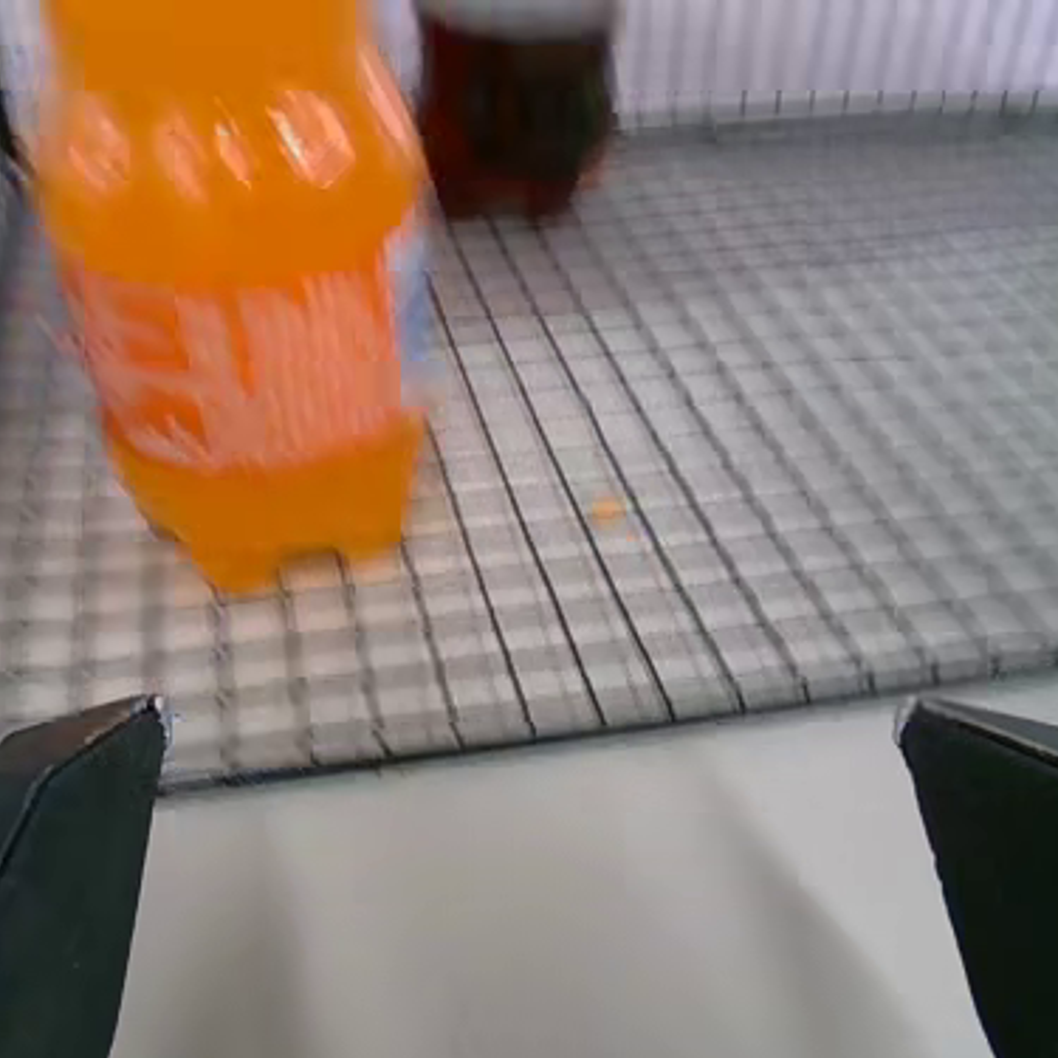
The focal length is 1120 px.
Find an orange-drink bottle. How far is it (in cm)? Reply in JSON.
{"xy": [229, 184], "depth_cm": 16.8}
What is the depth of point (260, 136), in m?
0.165
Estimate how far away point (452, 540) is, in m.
0.239
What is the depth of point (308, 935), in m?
0.169
